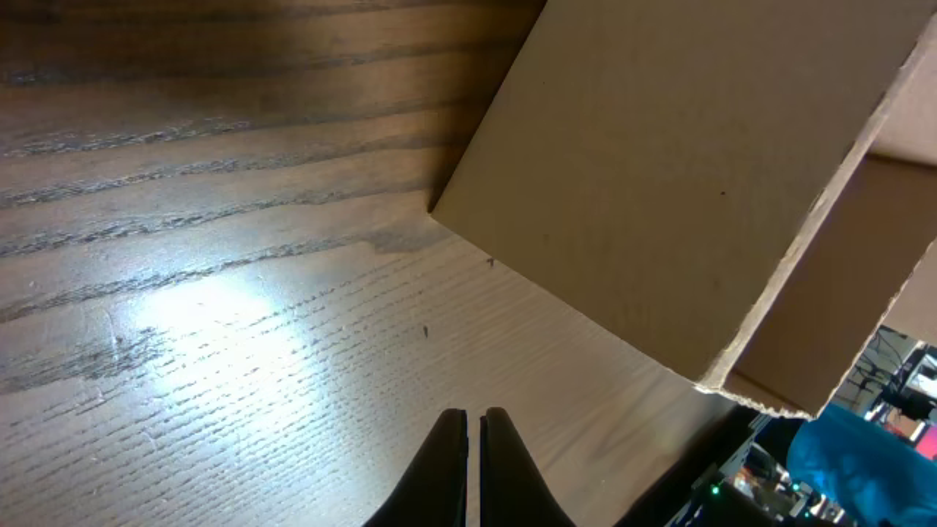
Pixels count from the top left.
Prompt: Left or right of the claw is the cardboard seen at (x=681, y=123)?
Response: Right

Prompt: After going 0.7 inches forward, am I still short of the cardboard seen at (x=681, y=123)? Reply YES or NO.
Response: YES

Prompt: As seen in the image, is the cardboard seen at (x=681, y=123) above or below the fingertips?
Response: Above

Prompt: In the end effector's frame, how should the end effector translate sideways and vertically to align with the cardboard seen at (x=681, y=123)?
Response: Right: 1.9 inches, up: 2.1 inches

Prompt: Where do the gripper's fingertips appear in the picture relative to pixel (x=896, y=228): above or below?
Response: Below

